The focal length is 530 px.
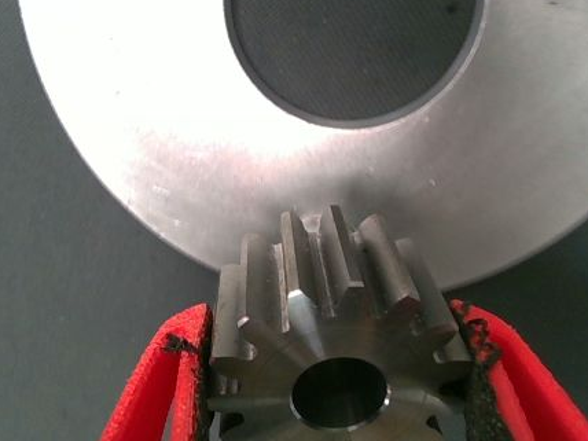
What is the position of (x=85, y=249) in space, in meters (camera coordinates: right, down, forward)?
(-0.057, 0.008, 0.144)

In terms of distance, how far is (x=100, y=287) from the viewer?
14.9cm

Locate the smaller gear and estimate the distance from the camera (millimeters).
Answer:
[329, 360], 90 millimeters

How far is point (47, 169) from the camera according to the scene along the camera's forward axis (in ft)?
0.439

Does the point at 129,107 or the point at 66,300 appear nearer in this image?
the point at 129,107

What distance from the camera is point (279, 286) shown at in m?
0.088

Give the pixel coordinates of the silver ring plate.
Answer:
[182, 173]

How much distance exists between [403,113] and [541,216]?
1.61 inches

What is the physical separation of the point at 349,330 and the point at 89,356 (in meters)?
0.110

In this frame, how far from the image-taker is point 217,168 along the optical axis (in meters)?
0.122

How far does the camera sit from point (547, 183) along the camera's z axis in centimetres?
12.0

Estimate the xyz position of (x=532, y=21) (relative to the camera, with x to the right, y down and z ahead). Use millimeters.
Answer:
(49, -41, 105)

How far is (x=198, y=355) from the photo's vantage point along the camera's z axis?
81mm

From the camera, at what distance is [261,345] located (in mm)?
80

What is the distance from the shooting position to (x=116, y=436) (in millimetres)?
67

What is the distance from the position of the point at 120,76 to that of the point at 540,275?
113 millimetres

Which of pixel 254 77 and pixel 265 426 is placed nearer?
pixel 265 426
